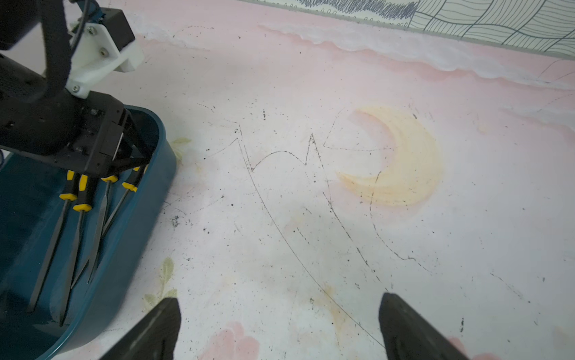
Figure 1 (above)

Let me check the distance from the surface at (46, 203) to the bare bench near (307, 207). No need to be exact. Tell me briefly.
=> 0.33m
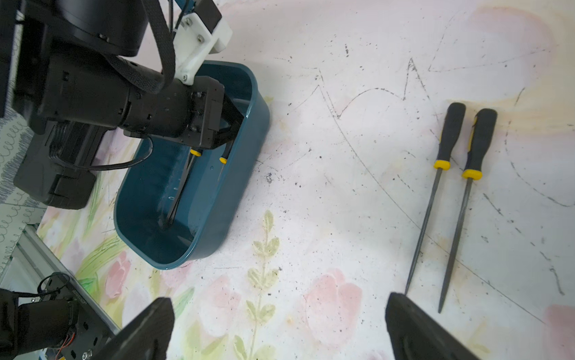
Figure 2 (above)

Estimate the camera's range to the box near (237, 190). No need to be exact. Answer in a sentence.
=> It's roughly 0.29m from the lens.
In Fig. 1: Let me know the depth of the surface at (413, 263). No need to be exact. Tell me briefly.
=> Somewhere near 0.26m.
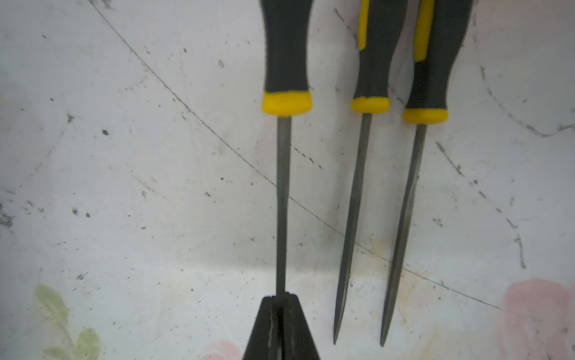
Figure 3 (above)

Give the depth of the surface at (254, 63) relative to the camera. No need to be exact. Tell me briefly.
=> Somewhere near 0.10m.
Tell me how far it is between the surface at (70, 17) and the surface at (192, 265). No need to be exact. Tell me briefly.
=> Close to 0.12m.
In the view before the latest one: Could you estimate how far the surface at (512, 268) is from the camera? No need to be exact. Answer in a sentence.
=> That's 0.20m.
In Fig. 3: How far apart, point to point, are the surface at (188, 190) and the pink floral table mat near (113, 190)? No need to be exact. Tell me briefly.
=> roughly 0.04m
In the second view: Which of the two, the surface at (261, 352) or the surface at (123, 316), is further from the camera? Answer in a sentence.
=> The surface at (123, 316), it's more distant.
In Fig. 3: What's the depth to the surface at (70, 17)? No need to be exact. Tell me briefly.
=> Maybe 0.09m.
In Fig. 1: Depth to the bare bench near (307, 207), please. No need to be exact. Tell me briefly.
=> Approximately 0.29m.
